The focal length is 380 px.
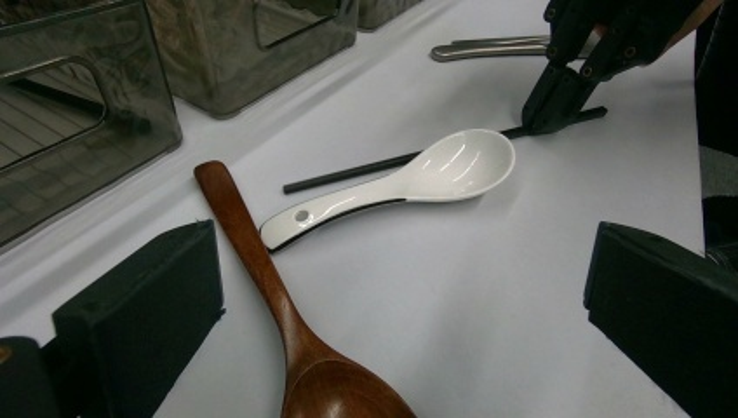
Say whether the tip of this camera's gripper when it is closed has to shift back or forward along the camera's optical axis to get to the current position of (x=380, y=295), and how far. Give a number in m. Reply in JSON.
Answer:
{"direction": "forward", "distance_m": 0.044}

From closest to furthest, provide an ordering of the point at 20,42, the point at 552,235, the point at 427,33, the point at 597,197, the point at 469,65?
the point at 20,42 < the point at 552,235 < the point at 597,197 < the point at 469,65 < the point at 427,33

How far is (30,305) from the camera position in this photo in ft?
0.456

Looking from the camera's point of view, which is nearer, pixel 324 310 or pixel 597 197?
pixel 324 310

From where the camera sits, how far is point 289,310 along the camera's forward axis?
13.6 cm

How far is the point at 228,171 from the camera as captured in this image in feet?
0.613

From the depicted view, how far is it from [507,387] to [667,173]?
19.1cm

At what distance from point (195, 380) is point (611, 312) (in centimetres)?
12.6

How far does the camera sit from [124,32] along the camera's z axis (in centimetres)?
15.3

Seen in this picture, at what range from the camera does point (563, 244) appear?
18.7cm

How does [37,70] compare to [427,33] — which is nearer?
[37,70]

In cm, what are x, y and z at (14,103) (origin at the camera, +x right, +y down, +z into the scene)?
(-20.2, -6.0, 21.4)

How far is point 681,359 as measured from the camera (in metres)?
0.062

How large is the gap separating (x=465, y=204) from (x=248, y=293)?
0.116m

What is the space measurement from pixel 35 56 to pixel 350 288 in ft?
0.466

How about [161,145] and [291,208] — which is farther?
[161,145]

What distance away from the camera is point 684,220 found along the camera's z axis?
0.683ft

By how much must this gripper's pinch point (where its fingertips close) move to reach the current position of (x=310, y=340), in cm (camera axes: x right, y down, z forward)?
(-3.0, 3.7, 1.5)

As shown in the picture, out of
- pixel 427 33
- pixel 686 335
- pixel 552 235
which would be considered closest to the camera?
pixel 686 335

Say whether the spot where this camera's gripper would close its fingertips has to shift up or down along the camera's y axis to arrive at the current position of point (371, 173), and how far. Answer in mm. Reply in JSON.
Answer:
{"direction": "up", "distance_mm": 27}

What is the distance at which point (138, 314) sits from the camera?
2.38 inches

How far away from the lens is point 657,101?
0.976 feet

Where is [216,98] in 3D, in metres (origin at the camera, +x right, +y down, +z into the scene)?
(-0.087, -0.064, 0.216)

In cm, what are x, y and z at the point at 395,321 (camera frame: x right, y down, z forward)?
(1.1, 4.4, 15.0)

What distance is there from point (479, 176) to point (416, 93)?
102 millimetres

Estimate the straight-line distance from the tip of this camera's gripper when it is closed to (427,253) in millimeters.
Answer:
65

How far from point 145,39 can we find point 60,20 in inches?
1.27
